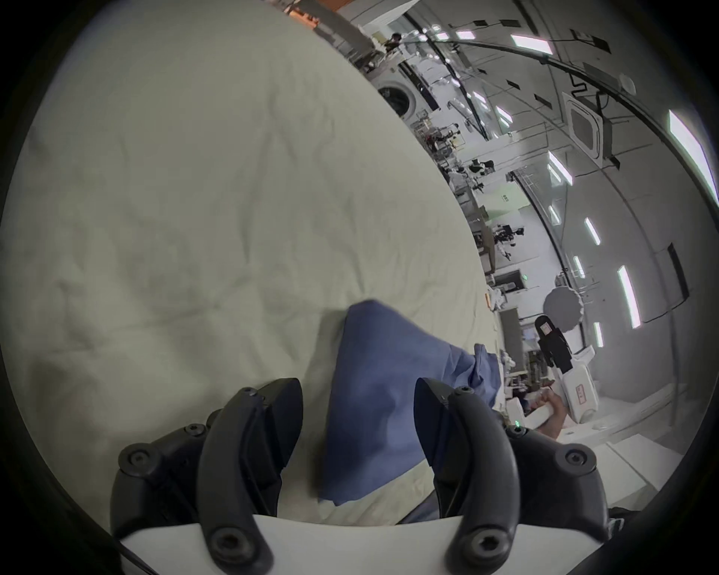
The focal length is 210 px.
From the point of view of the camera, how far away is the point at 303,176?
0.146 metres

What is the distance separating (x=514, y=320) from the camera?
3146 mm

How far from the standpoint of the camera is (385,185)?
0.265 metres

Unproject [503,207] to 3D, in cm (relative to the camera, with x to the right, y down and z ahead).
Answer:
(377.5, -212.5, 452.6)

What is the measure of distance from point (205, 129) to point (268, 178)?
0.056 m

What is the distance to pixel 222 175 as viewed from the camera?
0.093m

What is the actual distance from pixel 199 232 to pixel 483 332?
74.3 cm

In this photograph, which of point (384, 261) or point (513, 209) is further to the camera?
point (513, 209)

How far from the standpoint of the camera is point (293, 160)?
14.0cm

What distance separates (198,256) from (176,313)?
0.091 ft

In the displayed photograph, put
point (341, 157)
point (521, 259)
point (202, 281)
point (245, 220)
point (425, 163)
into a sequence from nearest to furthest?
point (202, 281) < point (245, 220) < point (341, 157) < point (425, 163) < point (521, 259)

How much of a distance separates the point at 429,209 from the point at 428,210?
11 millimetres

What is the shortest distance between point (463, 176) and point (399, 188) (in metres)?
5.408

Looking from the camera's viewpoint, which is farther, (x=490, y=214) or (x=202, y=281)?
(x=490, y=214)

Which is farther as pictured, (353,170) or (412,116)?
(412,116)

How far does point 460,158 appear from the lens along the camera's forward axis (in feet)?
19.134

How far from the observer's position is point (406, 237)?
0.877 feet

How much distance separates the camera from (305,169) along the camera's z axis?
150 millimetres

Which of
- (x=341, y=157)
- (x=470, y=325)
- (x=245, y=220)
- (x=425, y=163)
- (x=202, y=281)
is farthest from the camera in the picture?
(x=425, y=163)

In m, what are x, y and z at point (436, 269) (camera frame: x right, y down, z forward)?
(0.128, -0.030, 0.339)

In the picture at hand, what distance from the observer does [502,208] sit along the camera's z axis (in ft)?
14.831

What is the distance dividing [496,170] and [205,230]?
838.6 centimetres

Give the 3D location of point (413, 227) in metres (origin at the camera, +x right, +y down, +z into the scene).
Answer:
(0.081, -0.091, 0.305)
